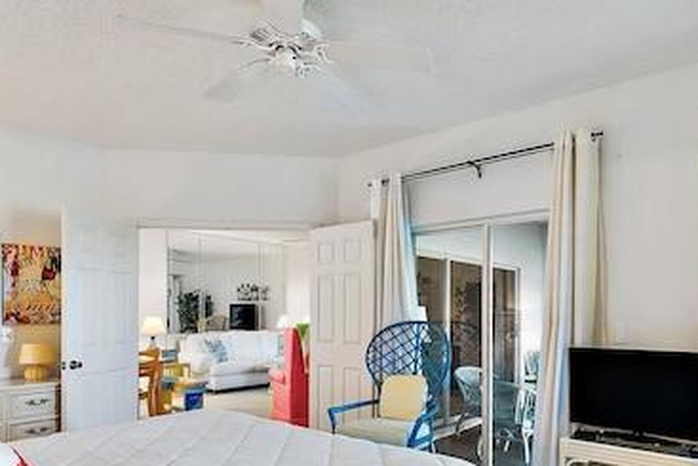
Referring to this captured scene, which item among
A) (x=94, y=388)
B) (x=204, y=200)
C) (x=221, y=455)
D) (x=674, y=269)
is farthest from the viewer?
(x=204, y=200)

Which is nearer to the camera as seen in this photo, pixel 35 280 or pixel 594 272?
pixel 594 272

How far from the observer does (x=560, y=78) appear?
318 centimetres

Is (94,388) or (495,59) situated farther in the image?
(94,388)

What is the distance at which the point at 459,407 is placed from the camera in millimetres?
3904

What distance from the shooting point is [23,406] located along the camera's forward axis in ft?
12.4

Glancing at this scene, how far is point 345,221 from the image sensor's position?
4.94m

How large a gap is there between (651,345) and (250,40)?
2.55m

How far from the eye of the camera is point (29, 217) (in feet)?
14.3

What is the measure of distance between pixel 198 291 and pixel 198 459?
278 inches

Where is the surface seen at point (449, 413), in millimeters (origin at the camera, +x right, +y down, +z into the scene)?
(775, 1389, 3934)

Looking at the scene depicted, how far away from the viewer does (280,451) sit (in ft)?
7.07

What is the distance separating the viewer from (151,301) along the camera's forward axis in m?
8.11

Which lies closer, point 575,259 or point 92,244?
point 575,259

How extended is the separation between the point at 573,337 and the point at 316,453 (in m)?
1.72

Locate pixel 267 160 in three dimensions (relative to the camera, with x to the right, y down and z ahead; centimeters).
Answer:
(-68, -60, 495)

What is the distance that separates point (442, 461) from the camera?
1932 millimetres

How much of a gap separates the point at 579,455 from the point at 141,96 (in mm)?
3357

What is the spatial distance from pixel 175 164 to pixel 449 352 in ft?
9.12

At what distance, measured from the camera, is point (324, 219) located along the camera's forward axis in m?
4.95

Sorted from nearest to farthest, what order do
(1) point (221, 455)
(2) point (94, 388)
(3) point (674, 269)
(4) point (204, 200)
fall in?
1. (1) point (221, 455)
2. (3) point (674, 269)
3. (2) point (94, 388)
4. (4) point (204, 200)

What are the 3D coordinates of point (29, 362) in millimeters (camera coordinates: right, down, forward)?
(-2185, 926, 3989)

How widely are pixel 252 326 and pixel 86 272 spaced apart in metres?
5.07
